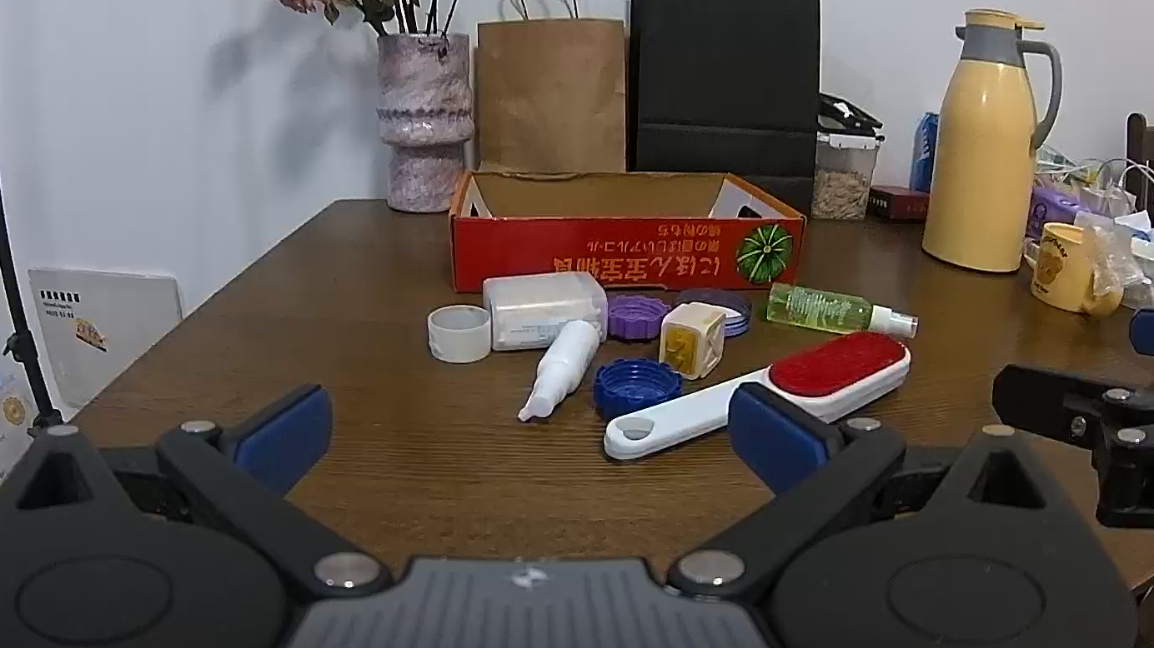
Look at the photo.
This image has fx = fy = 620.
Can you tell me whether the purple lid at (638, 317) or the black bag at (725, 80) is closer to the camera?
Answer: The purple lid
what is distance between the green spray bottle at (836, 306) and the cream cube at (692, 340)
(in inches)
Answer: 6.0 in
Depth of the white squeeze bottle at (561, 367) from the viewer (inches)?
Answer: 14.6 in
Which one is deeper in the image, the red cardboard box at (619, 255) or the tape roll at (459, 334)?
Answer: The red cardboard box
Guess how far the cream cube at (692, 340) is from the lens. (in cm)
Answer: 39.0 cm
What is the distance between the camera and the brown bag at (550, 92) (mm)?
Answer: 823 mm
